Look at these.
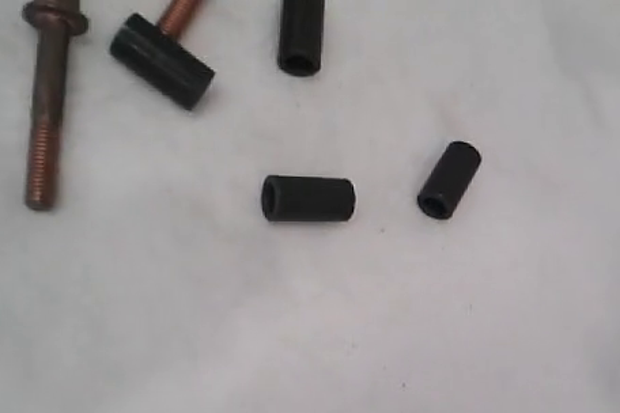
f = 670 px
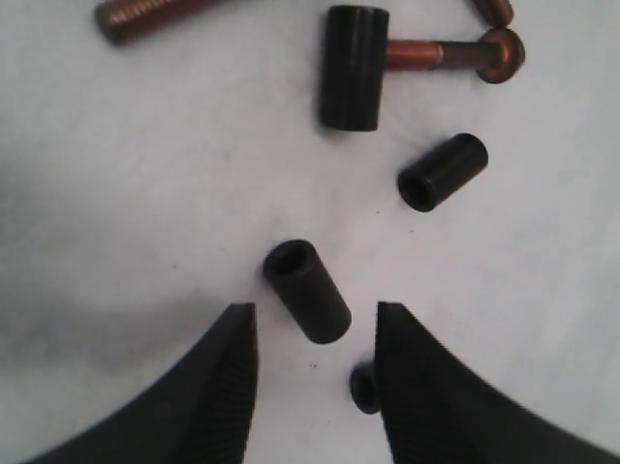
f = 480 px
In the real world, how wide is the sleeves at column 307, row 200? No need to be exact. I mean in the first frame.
18 mm
